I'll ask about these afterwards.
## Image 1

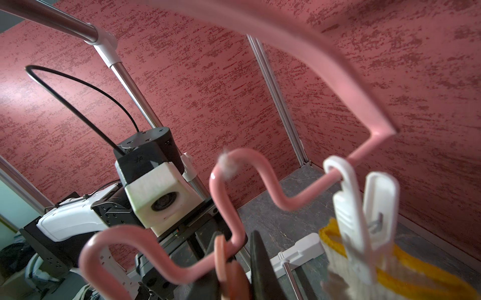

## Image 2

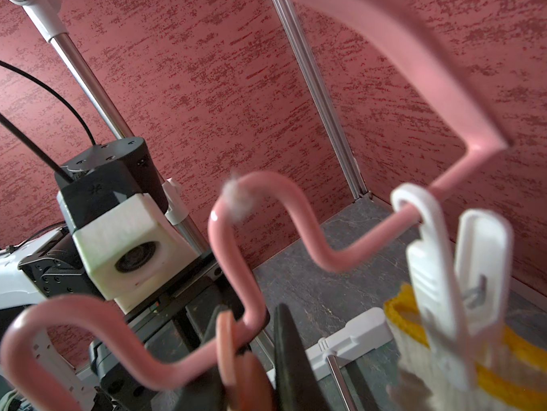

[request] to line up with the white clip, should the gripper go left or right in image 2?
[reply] right
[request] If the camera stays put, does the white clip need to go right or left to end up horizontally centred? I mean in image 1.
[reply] left
